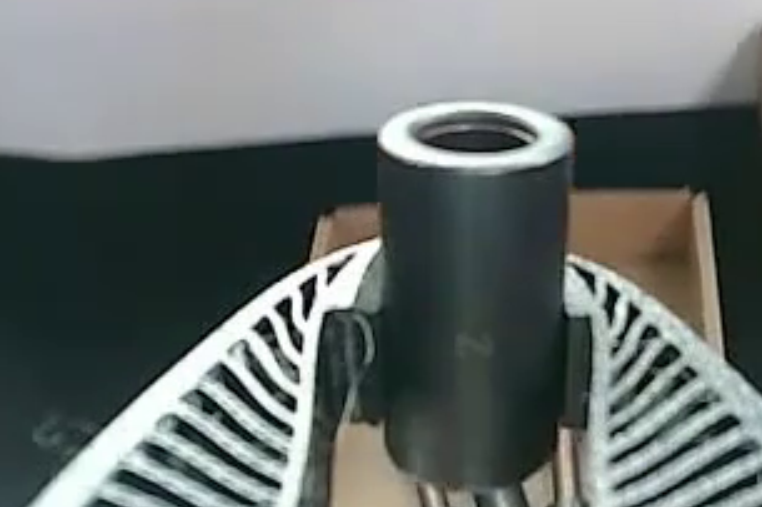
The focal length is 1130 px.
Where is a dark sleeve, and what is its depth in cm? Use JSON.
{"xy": [475, 208], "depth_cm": 11.1}
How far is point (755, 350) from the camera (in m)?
0.43
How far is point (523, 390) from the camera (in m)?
0.12
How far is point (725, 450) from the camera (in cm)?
9.8
